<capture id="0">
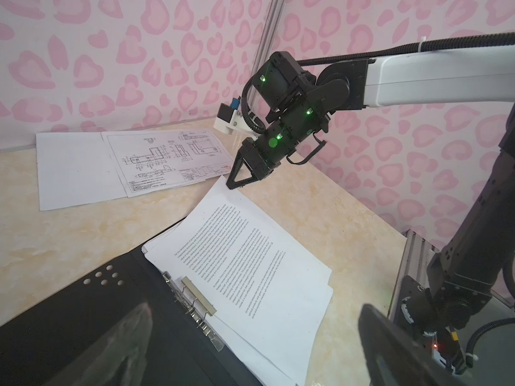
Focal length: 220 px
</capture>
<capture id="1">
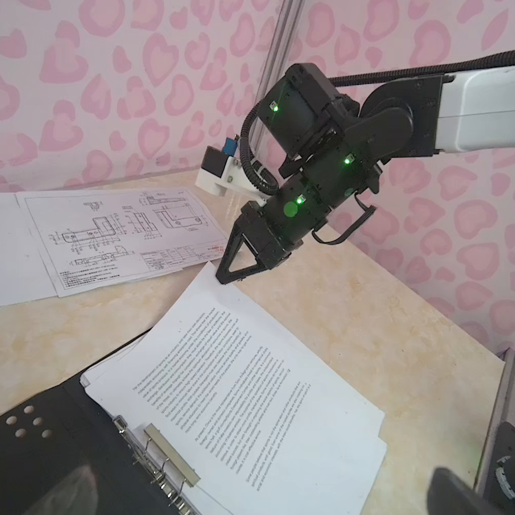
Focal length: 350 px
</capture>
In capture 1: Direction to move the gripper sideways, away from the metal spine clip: right.
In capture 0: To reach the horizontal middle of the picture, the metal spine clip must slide right.
